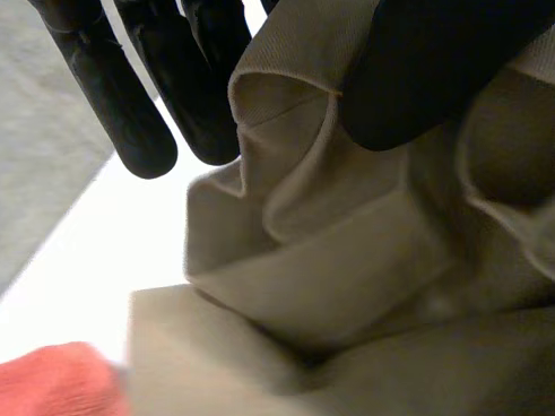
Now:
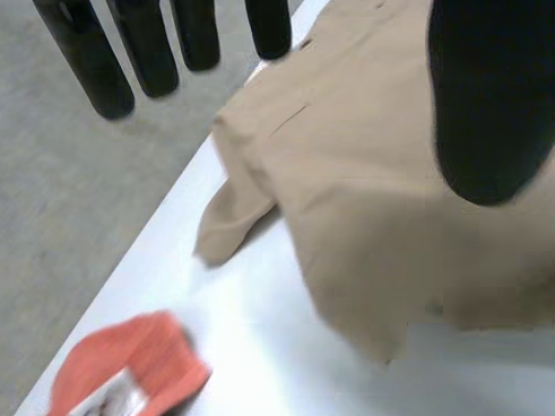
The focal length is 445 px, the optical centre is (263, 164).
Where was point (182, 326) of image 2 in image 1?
[117, 363]
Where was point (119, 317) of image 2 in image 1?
[19, 342]
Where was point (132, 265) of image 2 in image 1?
[46, 265]
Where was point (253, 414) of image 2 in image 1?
out of view
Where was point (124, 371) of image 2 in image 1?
out of view
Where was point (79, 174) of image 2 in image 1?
out of view
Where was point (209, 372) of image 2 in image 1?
out of view
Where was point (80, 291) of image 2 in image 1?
out of view
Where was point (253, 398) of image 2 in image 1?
out of view
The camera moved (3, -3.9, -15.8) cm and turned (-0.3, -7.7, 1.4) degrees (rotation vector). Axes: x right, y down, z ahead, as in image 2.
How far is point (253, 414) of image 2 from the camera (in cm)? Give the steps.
In image 1: out of view, so can't triangulate
Estimated depth ~ 28.2 cm
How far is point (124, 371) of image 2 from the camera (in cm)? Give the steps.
In image 1: out of view, so can't triangulate
Estimated depth ~ 34.1 cm
